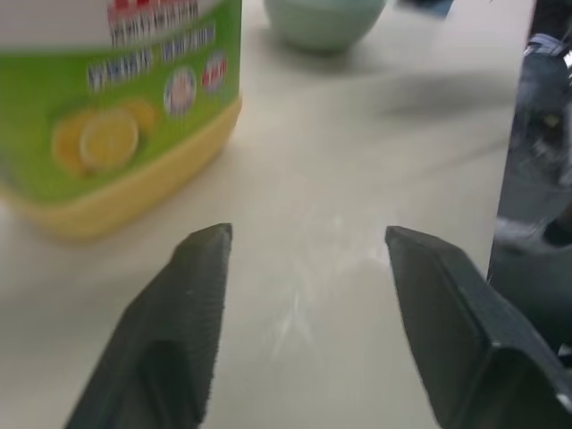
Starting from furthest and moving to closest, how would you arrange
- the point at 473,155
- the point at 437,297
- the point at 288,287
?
the point at 473,155
the point at 288,287
the point at 437,297

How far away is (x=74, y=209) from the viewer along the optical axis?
162mm

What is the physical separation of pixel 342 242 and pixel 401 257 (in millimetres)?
109

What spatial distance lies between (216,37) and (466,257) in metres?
0.153

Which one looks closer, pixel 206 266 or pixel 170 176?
pixel 206 266

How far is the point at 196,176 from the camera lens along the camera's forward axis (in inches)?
8.76

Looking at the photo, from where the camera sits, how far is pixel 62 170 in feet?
0.481

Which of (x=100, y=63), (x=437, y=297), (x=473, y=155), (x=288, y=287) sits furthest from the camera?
(x=473, y=155)

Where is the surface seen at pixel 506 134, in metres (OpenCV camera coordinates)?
(0.185, -0.068, 0.293)

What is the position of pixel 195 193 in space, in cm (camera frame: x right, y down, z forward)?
(-5.4, -1.3, 21.2)

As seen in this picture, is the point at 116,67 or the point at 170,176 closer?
the point at 116,67

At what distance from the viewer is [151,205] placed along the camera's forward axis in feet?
0.651

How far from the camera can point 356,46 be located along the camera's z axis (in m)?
0.385

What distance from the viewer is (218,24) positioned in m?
0.167

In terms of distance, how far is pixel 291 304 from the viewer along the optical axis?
6.57 inches

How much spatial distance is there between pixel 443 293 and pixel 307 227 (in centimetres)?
13.9

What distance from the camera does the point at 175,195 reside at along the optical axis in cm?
20.9

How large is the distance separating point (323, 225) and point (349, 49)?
25.8 centimetres

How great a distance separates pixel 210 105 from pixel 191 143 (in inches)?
0.91

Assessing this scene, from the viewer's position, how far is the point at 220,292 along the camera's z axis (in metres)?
0.088

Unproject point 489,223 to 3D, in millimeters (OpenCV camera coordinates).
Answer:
(128, 5, 221)

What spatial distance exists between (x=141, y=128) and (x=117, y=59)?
3.3cm
